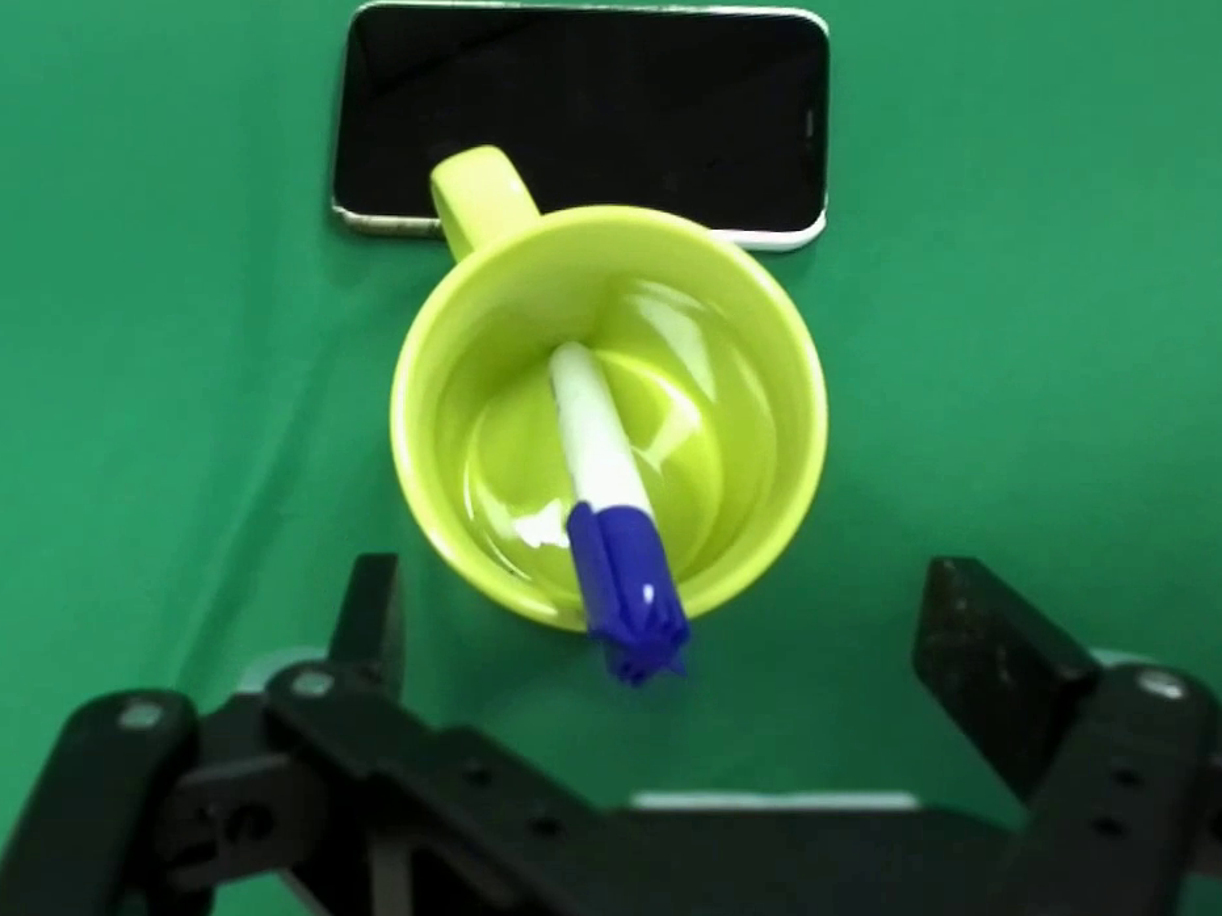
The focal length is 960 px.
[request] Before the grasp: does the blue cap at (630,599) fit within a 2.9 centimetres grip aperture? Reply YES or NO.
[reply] YES
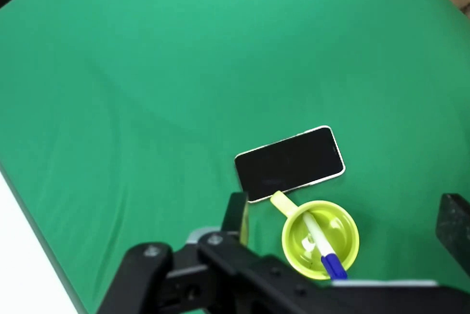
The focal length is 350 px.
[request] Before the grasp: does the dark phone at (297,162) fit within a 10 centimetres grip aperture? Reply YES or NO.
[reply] YES
